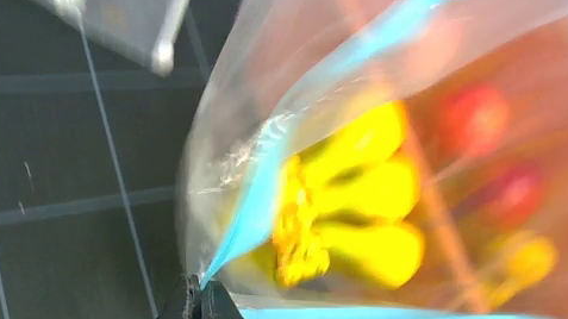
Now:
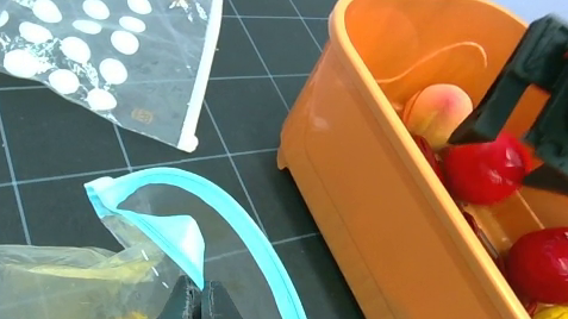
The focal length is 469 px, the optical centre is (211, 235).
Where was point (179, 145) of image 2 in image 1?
[152, 52]
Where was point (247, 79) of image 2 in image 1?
out of view
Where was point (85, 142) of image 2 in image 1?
[44, 41]
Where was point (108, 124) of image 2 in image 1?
[73, 21]
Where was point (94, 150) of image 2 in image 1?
[55, 52]
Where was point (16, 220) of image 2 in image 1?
out of view
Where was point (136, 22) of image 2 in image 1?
out of view
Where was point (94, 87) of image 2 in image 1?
out of view
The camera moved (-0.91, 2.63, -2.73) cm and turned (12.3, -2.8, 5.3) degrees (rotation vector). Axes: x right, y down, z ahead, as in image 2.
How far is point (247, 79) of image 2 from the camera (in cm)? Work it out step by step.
In image 1: out of view, so can't triangulate
Estimated depth ~ 55.8 cm
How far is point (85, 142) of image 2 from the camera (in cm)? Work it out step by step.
In image 1: (44, 41)
Lens distortion: small
Without the rotation = (44, 41) rotated by (-12.3, 2.8, -5.3) degrees = (67, 166)
Disparity in y = 166 - 142 = 24 px
Pixels from centre = 166 - 235 = -69 px
Depth = (focal length * move down - pixels from centre * move ahead) / disparity = (469 * 2.63 - (-69) * (-2.73)) / 24 = (1233.47 - 188.37) / 24 = 1045.1 / 24 = 43.5 cm
